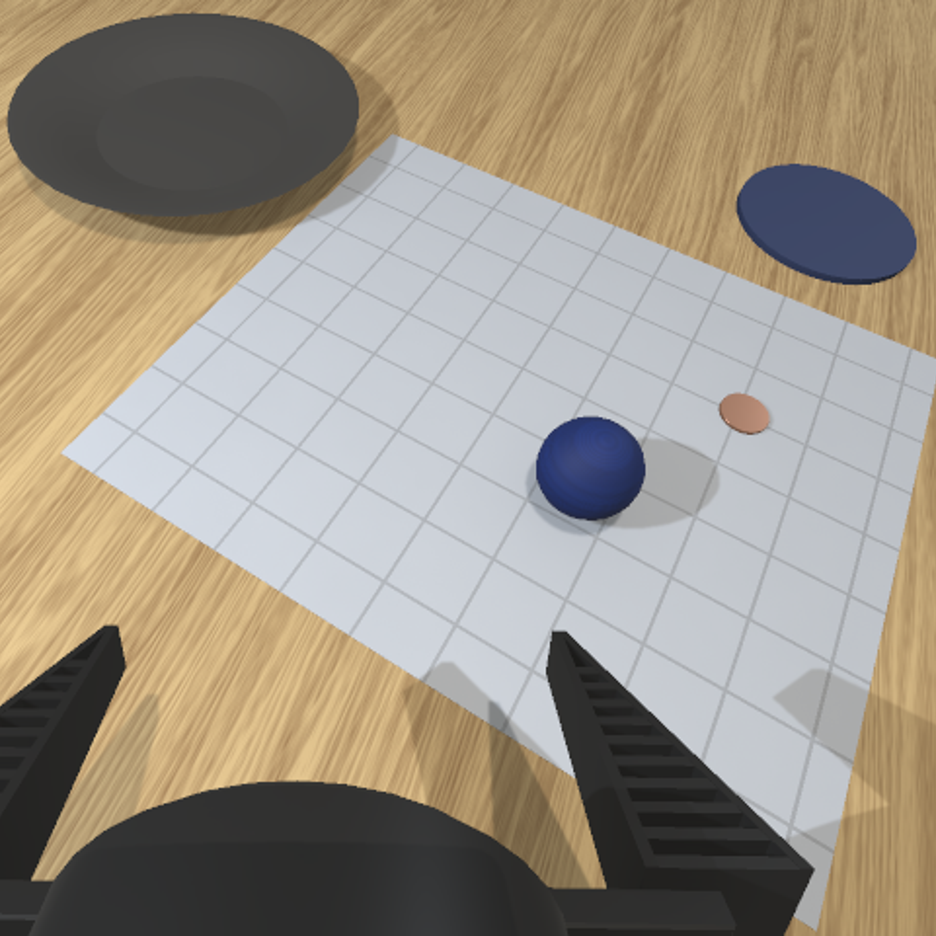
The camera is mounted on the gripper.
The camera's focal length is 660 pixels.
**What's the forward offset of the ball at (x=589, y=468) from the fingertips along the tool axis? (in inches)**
3.4 inches.

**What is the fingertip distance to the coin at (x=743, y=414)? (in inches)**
8.9 inches.

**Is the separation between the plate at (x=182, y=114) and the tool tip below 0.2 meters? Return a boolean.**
False

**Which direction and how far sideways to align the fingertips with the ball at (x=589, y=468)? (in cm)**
Right: 8.5 centimeters.

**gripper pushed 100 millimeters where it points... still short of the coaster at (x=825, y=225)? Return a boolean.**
True

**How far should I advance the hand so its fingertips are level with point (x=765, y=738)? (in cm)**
3.9 centimeters.

